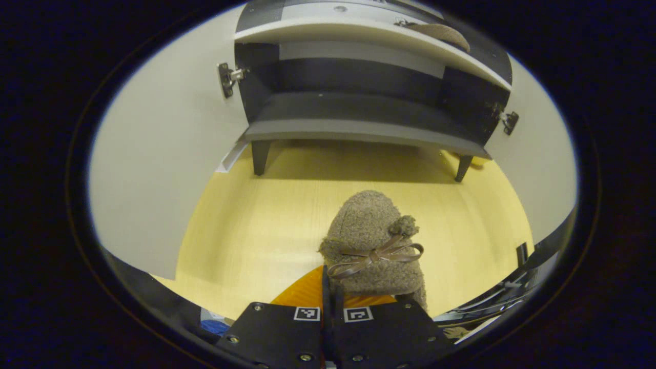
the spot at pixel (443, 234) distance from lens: 24.4 cm
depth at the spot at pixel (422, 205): 28.8 cm
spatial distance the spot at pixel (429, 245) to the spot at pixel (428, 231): 3.1 cm
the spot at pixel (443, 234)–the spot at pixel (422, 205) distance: 8.2 cm
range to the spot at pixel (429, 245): 23.5 cm
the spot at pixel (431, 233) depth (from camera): 24.9 cm
